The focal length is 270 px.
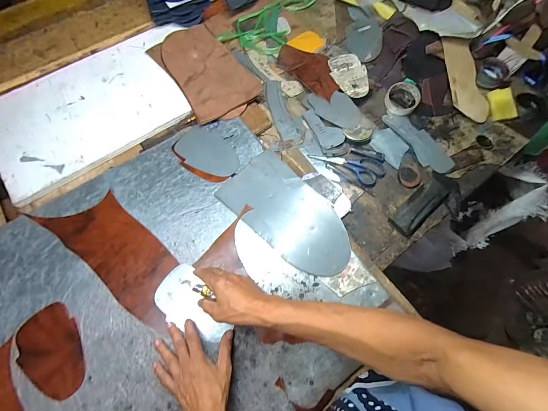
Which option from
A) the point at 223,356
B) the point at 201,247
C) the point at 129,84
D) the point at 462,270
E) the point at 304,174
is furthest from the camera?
the point at 462,270

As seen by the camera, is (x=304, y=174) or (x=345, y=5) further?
(x=345, y=5)

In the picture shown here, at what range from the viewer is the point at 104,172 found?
63.2cm

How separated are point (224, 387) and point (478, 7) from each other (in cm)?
120.1

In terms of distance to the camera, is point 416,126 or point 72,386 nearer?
point 72,386

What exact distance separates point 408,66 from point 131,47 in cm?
77.9

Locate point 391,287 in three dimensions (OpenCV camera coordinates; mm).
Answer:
(219, 151, 503)

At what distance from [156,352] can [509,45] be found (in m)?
1.12

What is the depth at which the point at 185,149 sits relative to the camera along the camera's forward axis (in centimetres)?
65.4

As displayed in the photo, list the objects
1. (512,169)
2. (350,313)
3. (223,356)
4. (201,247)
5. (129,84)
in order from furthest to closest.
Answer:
(512,169) > (129,84) > (201,247) > (223,356) > (350,313)

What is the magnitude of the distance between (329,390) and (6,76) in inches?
40.82

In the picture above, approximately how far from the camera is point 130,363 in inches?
18.62

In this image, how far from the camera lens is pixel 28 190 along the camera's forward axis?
0.61 m

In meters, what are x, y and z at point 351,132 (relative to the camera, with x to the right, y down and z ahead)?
(0.190, -0.180, 0.667)

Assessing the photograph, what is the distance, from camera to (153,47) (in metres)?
0.74

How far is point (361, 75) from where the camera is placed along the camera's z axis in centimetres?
74.0

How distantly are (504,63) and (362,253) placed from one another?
711mm

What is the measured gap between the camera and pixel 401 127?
2.354 feet

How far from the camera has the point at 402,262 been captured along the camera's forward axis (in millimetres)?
1287

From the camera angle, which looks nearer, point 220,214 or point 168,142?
point 220,214

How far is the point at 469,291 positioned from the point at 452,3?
1.32m

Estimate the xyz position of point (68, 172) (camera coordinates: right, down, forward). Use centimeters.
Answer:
(-47.8, -7.8, 63.2)

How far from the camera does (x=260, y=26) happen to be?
0.83m
